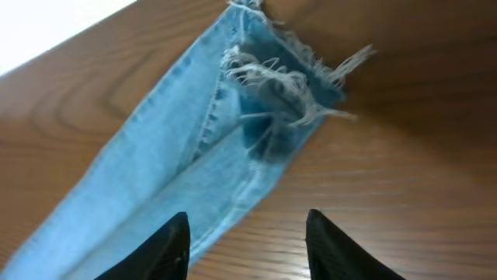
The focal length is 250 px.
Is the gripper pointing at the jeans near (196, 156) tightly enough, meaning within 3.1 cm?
no
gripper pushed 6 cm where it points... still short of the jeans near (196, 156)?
yes
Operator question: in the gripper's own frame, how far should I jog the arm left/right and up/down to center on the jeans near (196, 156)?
4.6 cm to the left, then 3.9 cm down
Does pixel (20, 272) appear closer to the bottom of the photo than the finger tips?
yes
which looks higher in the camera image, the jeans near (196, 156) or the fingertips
the jeans near (196, 156)
